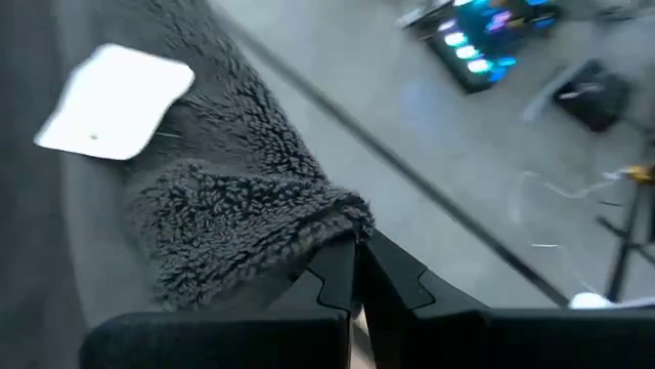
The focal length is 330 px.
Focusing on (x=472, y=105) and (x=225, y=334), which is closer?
(x=225, y=334)

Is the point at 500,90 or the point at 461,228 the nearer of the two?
the point at 461,228

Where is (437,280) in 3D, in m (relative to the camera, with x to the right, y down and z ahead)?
(0.023, 0.020, 0.069)

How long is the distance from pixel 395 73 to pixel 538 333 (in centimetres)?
216.4

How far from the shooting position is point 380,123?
1791 mm

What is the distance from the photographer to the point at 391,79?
78.61 inches

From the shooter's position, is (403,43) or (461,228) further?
(403,43)

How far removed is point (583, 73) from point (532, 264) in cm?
152.1

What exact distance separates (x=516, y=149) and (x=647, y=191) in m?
0.978

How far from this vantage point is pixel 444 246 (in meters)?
1.511

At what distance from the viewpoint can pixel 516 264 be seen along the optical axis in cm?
156.6

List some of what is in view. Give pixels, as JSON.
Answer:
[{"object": "white label", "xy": [116, 101]}]

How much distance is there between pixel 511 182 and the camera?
183.2cm

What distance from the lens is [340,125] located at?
5.612 ft

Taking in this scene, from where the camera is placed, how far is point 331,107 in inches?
69.24

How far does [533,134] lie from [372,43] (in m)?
1.181

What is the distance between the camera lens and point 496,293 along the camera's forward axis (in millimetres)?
1464

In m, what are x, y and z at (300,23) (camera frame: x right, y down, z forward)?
(-0.154, -1.001, 2.038)
